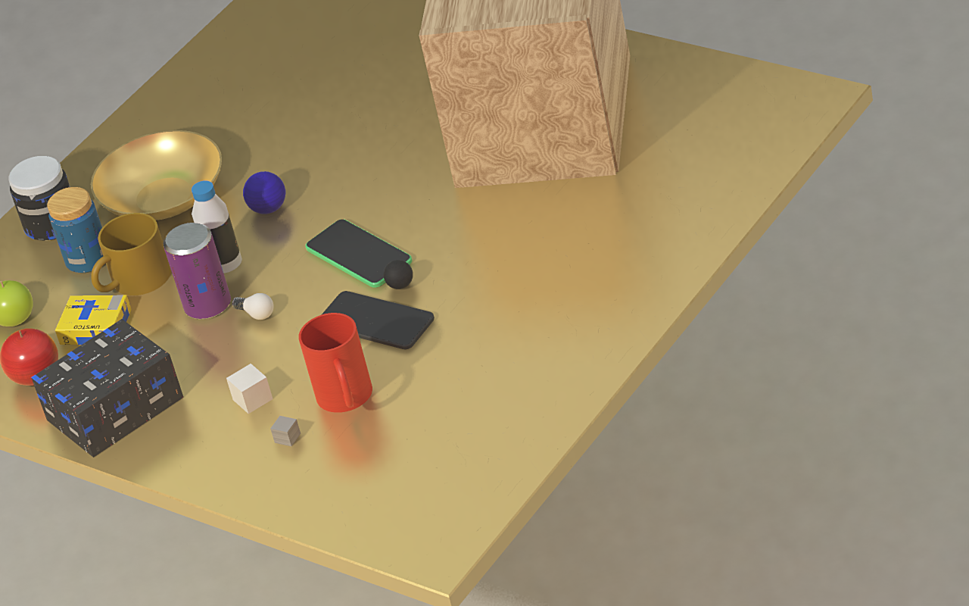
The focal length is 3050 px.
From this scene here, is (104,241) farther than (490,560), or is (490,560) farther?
(104,241)

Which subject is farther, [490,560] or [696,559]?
[696,559]

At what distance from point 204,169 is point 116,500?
0.805 m

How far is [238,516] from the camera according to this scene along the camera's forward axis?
12.520ft

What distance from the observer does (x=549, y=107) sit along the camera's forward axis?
4.144 meters

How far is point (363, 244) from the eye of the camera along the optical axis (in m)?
4.178

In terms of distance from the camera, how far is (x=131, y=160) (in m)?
4.394

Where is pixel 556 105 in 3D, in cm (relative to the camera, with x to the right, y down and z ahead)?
(9.8, -26.8, 414.1)

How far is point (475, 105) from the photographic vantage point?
4.154m

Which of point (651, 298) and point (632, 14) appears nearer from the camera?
point (651, 298)

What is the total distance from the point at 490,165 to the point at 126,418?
63.8cm

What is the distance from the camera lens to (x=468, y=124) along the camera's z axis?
4176 millimetres

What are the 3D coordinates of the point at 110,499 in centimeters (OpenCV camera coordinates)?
(-60.7, 31.9, 495.8)

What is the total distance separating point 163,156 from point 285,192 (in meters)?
0.234

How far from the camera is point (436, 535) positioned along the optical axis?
3727mm

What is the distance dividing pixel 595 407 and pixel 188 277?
60.3 centimetres

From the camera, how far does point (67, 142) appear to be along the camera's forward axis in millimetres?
5749

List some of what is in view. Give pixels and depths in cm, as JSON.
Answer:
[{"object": "cube", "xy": [249, 388], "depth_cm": 394.4}, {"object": "mug", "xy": [132, 255], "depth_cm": 415.1}]
